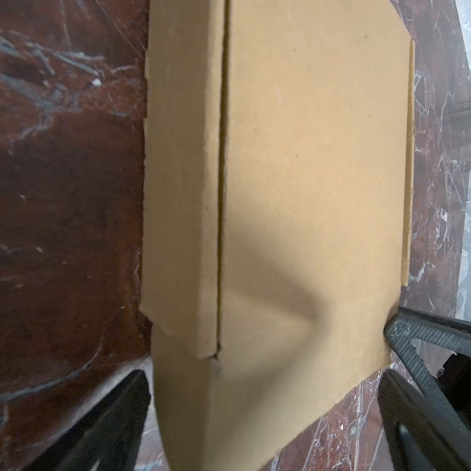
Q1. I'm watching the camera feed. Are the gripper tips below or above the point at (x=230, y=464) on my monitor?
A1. above

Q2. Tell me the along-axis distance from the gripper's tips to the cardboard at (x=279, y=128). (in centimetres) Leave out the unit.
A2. 3.7

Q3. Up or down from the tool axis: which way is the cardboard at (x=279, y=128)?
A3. up

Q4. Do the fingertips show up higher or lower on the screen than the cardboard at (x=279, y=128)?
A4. lower

